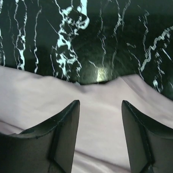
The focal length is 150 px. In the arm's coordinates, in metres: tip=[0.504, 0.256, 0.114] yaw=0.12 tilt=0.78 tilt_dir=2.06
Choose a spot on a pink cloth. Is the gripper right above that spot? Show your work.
Pink cloth: pixel (36, 94)
Going straight down, the gripper lands at: (121, 87)
Error right in the picture ≈ -0.178 m
Error up in the picture ≈ -0.024 m
Picture right, in the arm's axes = (cos(yaw), sin(yaw)) = (cos(0.12), sin(0.12)) = (0.993, 0.120)
Picture up, in the arm's axes = (-sin(yaw), cos(yaw)) = (-0.120, 0.993)
Move = error right × picture right + error up × picture up = -0.178 × (0.993, 0.120) + (-0.024) × (-0.120, 0.993) = (-0.174, -0.045) m
Target = tip + move = (0.504, 0.256) + (-0.174, -0.045) = (0.330, 0.211) m
Length of the move = √((-0.174)² + (-0.045)²) = 0.180 m
Lined up (within 0.02 m)? 0.180 ≥ 0.02, so no
